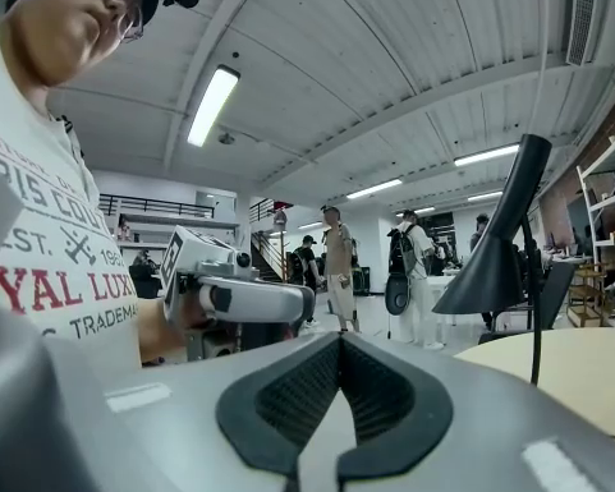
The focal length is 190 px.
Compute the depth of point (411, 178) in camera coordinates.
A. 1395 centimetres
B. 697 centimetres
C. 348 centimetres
C. 348 centimetres
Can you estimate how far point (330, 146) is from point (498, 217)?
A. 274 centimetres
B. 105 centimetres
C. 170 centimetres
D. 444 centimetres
A. 274 centimetres
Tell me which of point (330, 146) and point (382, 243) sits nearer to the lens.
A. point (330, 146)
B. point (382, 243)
A. point (330, 146)
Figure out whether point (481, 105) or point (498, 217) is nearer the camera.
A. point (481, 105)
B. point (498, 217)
B. point (498, 217)
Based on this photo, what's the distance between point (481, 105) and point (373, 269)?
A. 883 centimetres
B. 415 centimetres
B. 415 centimetres
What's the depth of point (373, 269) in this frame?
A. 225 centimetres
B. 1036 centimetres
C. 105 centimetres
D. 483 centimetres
D. 483 centimetres
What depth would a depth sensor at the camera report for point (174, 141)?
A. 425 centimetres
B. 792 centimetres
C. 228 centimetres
C. 228 centimetres
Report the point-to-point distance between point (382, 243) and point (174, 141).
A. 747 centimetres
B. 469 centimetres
B. 469 centimetres
